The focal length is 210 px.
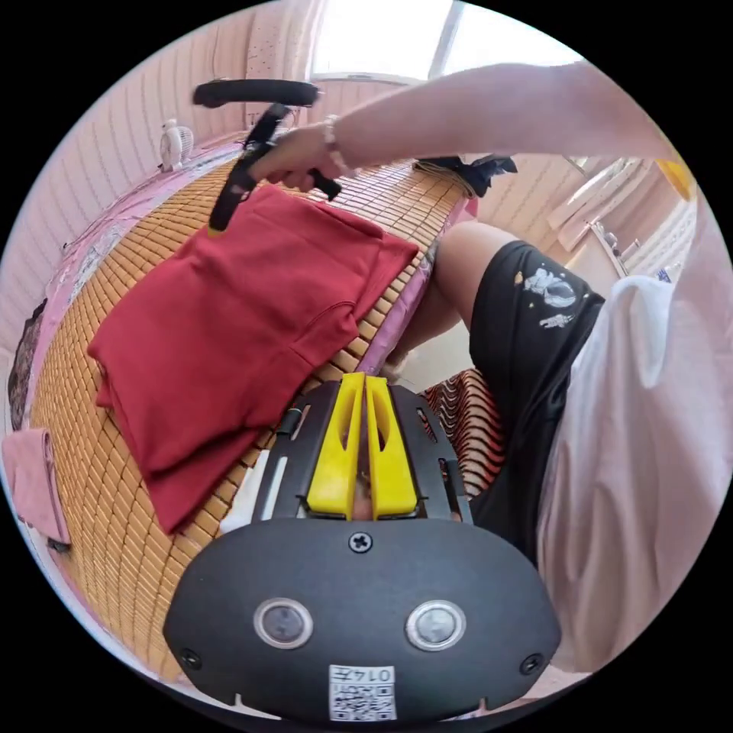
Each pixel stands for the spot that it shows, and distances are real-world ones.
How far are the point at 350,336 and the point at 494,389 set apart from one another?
211 millimetres

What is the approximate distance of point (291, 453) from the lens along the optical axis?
74 mm

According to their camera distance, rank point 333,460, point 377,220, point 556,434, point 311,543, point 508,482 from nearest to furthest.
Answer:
1. point 311,543
2. point 333,460
3. point 556,434
4. point 508,482
5. point 377,220

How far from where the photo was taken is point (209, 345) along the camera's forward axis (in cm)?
21.5

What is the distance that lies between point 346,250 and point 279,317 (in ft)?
0.45

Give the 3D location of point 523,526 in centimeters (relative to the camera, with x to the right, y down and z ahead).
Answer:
(15.9, 15.9, 15.4)

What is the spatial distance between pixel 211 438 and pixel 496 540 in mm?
240

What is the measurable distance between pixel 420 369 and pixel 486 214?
1.42 meters

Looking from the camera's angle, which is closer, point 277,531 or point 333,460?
point 277,531

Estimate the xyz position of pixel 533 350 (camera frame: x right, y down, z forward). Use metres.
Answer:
(0.193, -0.026, 0.210)

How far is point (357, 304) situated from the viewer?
0.839 feet

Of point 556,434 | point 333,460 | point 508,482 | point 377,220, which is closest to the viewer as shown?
point 333,460

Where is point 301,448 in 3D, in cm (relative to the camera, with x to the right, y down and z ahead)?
(-2.6, 2.8, 7.6)

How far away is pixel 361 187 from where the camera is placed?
15.79 inches

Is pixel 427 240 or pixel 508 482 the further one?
pixel 427 240

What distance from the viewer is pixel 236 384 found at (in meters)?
0.21

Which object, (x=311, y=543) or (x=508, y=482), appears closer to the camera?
(x=311, y=543)

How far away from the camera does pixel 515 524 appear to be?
0.17 meters

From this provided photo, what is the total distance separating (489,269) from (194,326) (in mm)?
415

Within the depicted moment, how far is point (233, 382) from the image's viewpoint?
8.28 inches

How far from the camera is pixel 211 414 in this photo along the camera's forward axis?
19.2 centimetres

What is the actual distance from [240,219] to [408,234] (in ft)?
0.97

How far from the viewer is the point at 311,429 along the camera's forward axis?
0.275ft
